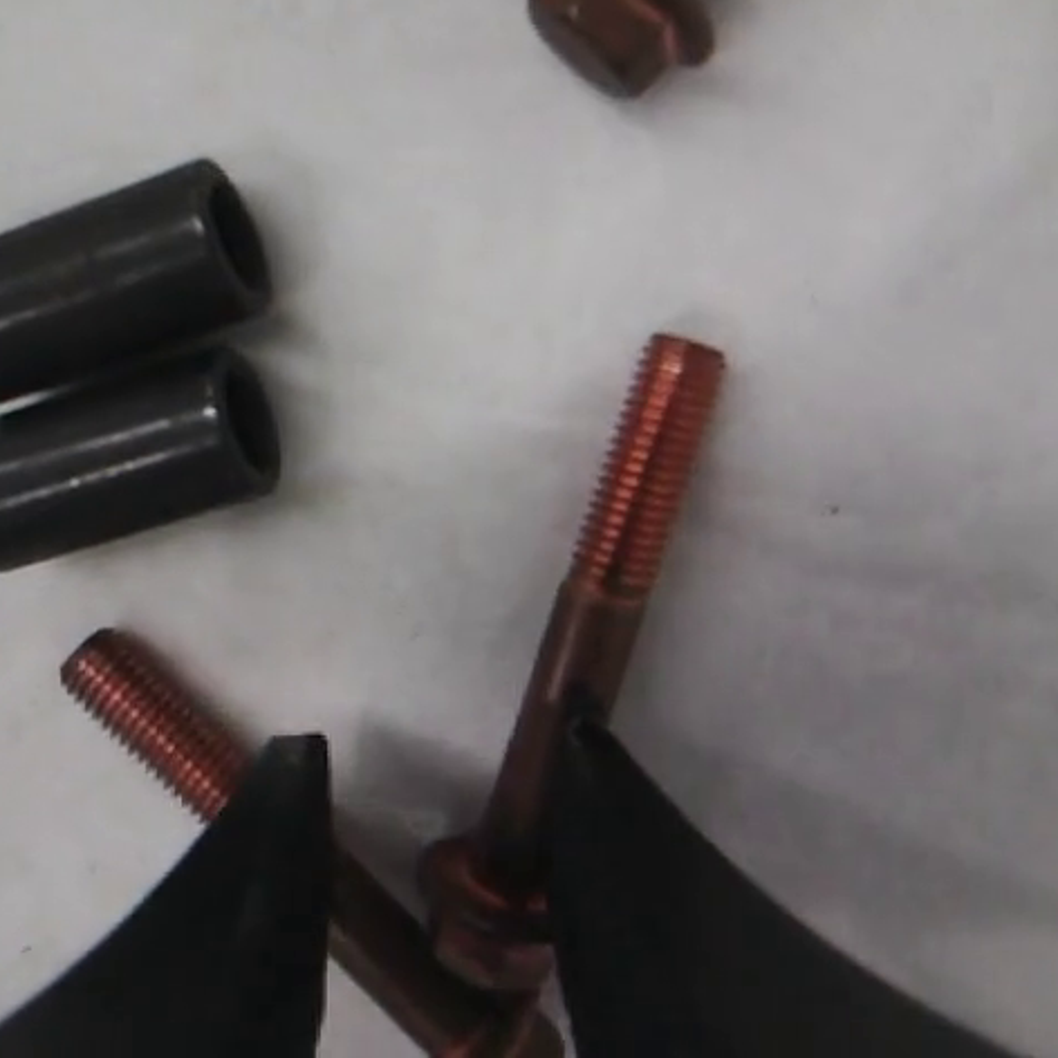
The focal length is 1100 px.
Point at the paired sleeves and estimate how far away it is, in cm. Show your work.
Position in the image: (108, 460)
Edge pixels: (87, 390), (130, 534)
Span in the image = √((130 - 87)² + (534 - 390)²) = 150 px
Actual span ≈ 1.7 cm
Depth = focal length · actual span / span in the image = 1100 · 1.7 / 150 = 12.5 cm
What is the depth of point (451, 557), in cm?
13.2
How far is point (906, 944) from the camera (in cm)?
12.9
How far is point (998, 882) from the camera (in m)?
0.127
